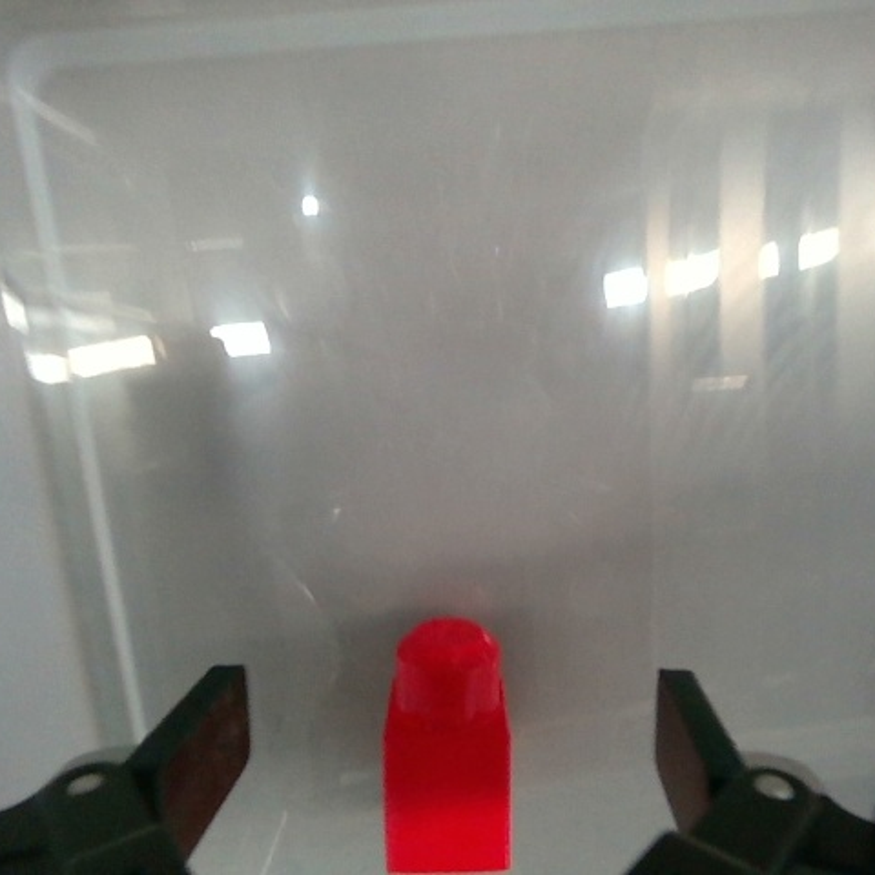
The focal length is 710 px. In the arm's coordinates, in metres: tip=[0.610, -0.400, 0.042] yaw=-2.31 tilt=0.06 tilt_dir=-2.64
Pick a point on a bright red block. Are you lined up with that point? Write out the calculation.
Bright red block: pixel (447, 744)
Going straight down, the gripper lands at: (451, 697)
Gap right in the picture ≈ -0.002 m
Gap up in the picture ≈ -0.010 m
Picture right, in the arm's axes = (cos(yaw), sin(yaw)) = (cos(-2.31), sin(-2.31)) = (-0.674, -0.739)
Picture up, in the arm's axes = (-sin(yaw), cos(yaw)) = (0.739, -0.674)
Move = gap right * picture right + gap up * picture up = -0.002 * (-0.674, -0.739) + (-0.010) * (0.739, -0.674) = (-0.006, 0.008) m
Target = tip + move = (0.610, -0.400) + (-0.006, 0.008) = (0.604, -0.392) m
Length of the move = sqrt((-0.006)^2 + 0.008^2) = 0.010 m
Lined up (within 0.02 m)? 0.010 < 0.02, so yes
